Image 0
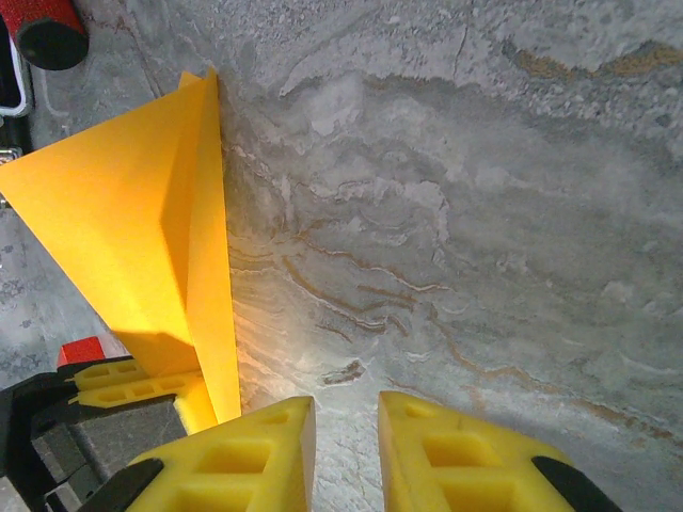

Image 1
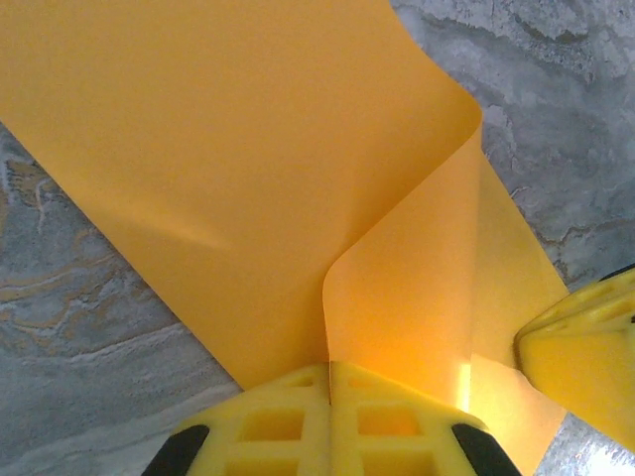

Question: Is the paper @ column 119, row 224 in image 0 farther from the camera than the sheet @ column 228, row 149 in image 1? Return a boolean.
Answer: True

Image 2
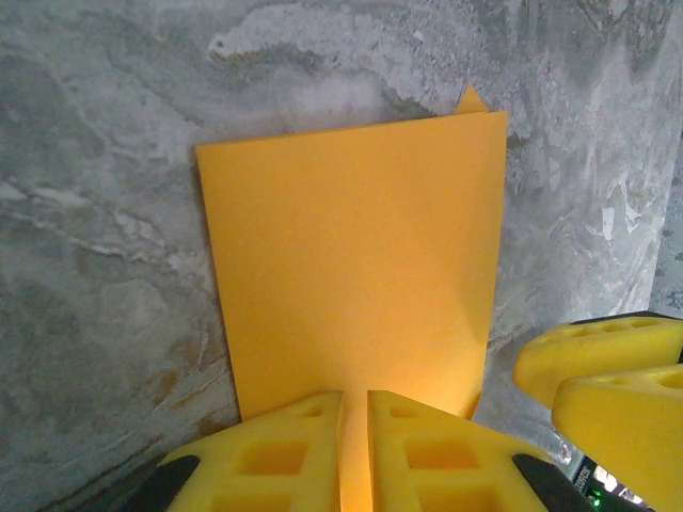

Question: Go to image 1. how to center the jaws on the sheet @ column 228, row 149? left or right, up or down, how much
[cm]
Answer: 2.3 cm to the left; 5.2 cm up.

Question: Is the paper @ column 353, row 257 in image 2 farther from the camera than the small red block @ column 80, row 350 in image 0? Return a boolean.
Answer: False

